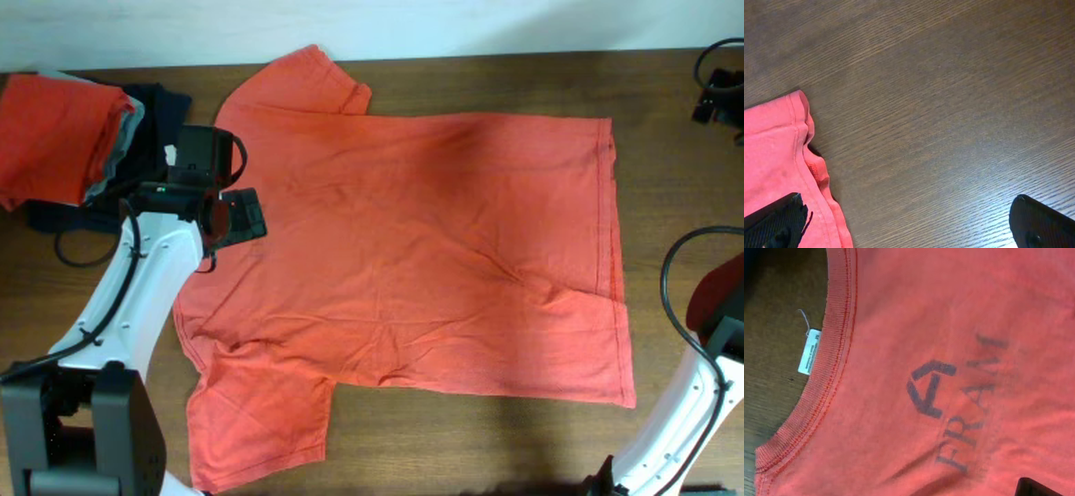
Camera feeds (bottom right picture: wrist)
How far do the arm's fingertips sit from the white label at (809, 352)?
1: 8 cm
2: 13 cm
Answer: 2
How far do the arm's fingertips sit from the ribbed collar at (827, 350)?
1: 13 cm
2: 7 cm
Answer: 1
